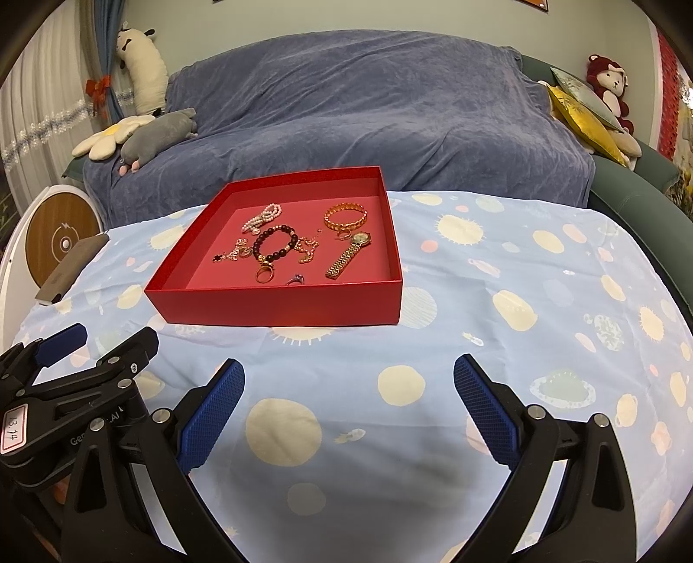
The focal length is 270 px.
Please tell me the depth of point [390, 302] as seen from the camera. Report lengths in cm.
19.9 cm

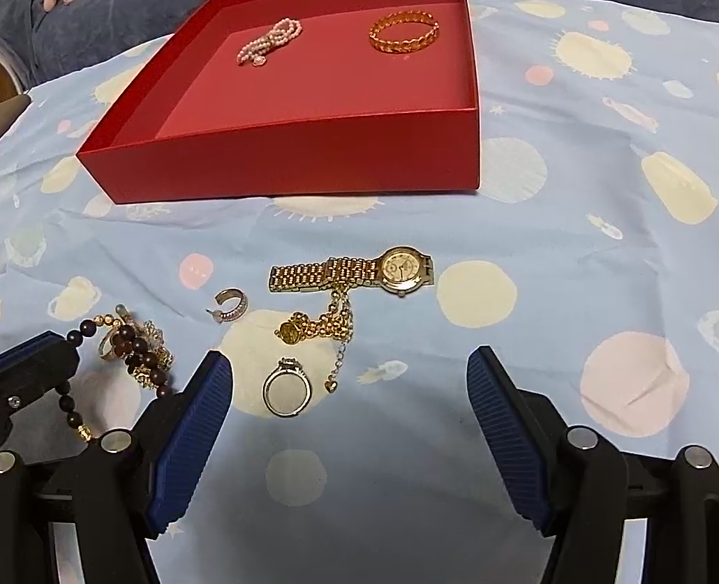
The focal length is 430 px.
Please tell me the depth of point [173, 234] as seen from the camera. Report lengths in cm.
21.9 cm

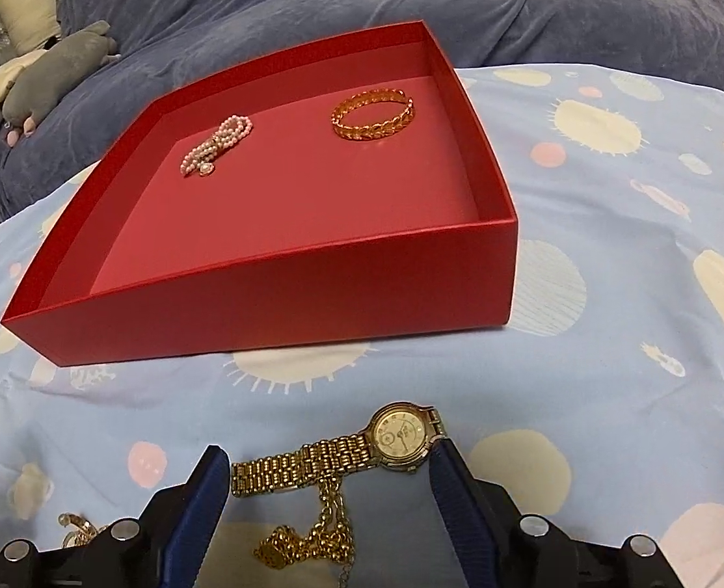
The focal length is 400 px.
Please tell me the depth of point [283, 136] as seen from the camera. Report lengths in cm.
27.0 cm

